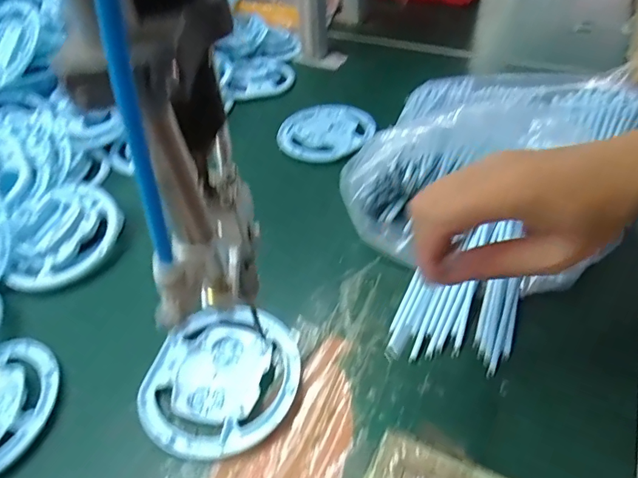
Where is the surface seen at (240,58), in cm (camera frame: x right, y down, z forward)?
(-10.3, -23.7, 60.6)

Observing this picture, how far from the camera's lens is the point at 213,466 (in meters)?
0.277

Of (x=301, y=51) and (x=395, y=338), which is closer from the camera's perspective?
(x=395, y=338)

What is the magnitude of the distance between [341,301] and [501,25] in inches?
23.83

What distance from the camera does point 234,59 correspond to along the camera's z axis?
23.53 inches

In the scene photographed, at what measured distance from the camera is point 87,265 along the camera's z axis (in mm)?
389

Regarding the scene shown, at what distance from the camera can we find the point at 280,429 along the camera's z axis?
29.2cm

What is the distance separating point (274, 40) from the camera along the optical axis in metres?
0.660

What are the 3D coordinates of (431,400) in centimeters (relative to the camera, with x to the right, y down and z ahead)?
(7.4, 10.6, 30.2)

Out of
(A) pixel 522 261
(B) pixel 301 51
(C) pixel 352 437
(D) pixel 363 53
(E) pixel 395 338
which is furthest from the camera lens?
(D) pixel 363 53

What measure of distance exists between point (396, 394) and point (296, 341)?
77mm

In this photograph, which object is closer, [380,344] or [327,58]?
[380,344]

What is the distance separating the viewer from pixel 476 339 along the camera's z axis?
32.3 cm

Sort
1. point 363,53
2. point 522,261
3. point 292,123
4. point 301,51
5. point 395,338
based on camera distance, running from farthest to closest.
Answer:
point 363,53 → point 301,51 → point 292,123 → point 395,338 → point 522,261

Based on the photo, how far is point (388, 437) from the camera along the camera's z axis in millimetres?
262

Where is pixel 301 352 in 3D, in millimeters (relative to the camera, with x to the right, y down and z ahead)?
(-12, 79, 322)

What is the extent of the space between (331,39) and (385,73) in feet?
0.338

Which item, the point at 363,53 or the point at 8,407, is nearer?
the point at 8,407

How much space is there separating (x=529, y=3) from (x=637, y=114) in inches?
21.10

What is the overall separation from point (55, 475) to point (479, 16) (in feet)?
2.595

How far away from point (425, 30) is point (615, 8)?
0.319 metres

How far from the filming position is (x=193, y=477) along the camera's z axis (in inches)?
10.78

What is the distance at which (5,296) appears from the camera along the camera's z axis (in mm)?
369
